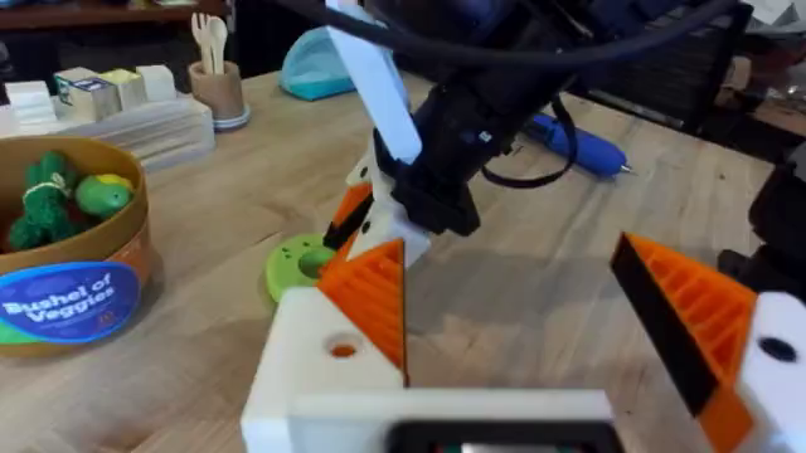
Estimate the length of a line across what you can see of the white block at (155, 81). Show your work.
Real span ≈ 3.8 cm
Edge pixels: (154, 66), (158, 101)
Apparent span = √((158 - 154)² + (101 - 66)²) = 35 px
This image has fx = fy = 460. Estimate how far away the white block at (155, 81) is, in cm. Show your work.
Distance = focal length × real span / apparent span = 460 × 3.8 / 35 = 49.9 cm
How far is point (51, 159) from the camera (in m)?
0.322
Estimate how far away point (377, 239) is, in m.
0.291
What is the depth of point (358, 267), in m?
0.139
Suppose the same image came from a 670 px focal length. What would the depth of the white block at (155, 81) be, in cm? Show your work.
Distance = focal length × real span / apparent span = 670 × 3.8 / 35 = 72.7 cm
